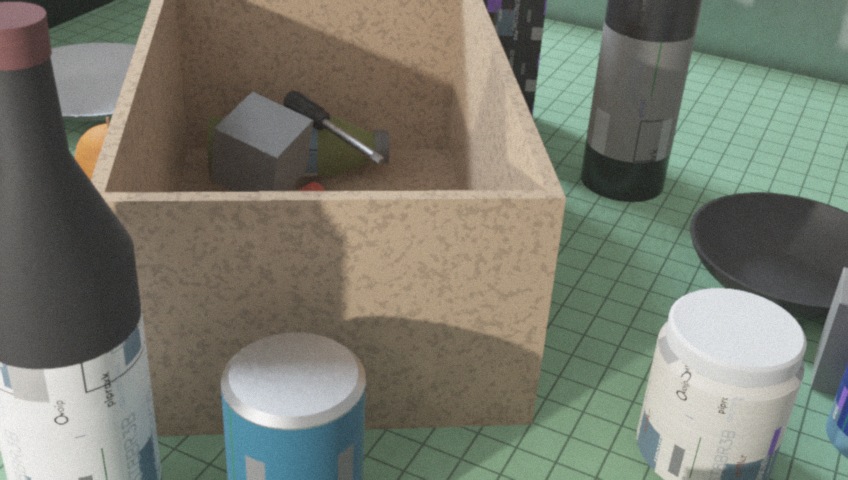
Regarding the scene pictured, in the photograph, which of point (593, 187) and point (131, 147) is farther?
point (593, 187)

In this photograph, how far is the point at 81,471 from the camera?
49.6 centimetres

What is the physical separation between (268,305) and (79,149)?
345mm

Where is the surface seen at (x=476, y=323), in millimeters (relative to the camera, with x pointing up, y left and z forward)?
(-50, -31, 614)

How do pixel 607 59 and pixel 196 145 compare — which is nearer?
pixel 607 59

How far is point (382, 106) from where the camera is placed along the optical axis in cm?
93.8

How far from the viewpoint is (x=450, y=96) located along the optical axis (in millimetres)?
940

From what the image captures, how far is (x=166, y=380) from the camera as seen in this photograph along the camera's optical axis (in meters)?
0.613

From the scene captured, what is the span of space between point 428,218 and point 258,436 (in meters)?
0.151

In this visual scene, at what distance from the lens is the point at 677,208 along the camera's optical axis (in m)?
0.905

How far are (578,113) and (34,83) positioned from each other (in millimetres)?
719

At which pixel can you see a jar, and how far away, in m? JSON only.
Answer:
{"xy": [721, 387], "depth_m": 0.572}

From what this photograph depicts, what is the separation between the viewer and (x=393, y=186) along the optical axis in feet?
2.969

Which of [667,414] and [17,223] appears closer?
[17,223]

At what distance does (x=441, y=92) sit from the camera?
937 millimetres

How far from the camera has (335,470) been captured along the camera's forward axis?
0.526 meters

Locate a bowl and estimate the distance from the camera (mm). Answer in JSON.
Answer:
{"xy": [774, 248], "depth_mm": 848}

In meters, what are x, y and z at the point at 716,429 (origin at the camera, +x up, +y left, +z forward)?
(-0.108, -0.166, 0.583)

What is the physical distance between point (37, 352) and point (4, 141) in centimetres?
9.5
